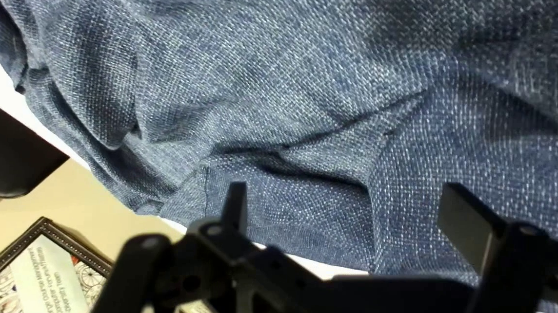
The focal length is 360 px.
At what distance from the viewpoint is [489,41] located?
175 mm

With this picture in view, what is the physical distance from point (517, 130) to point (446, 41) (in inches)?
2.32

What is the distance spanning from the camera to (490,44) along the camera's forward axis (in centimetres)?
17.4

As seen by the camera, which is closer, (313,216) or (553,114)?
(553,114)

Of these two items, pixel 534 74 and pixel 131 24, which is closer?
pixel 534 74

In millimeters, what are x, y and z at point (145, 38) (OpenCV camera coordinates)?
(-108, -95, 287)

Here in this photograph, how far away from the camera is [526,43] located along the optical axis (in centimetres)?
15.8

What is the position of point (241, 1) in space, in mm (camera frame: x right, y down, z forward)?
(-25, -104, 237)

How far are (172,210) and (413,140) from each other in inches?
15.78

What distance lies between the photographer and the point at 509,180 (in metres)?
0.199

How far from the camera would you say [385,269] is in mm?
272

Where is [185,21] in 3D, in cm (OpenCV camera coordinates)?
(-7.0, -10.0, 26.4)

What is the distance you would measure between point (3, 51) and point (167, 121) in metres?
0.209

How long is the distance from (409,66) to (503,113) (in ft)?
0.182

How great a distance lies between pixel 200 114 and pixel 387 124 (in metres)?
0.191

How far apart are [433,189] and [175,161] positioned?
330mm

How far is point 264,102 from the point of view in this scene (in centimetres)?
29.4

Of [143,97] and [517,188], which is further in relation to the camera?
[143,97]

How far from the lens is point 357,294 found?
8.6 centimetres

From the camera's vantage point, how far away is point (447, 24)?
7.21 inches

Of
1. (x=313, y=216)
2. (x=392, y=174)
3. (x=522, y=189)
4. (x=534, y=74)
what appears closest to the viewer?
(x=534, y=74)

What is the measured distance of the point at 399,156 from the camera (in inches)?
9.22

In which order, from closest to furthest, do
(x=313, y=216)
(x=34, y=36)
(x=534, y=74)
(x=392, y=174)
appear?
1. (x=534, y=74)
2. (x=392, y=174)
3. (x=313, y=216)
4. (x=34, y=36)
